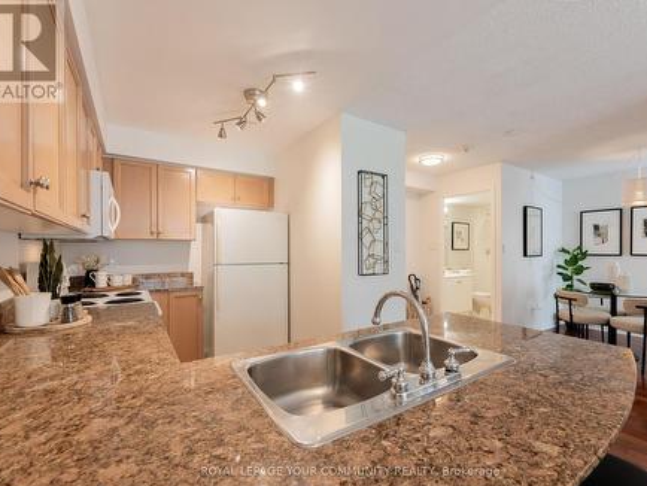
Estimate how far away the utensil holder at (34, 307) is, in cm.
141.9
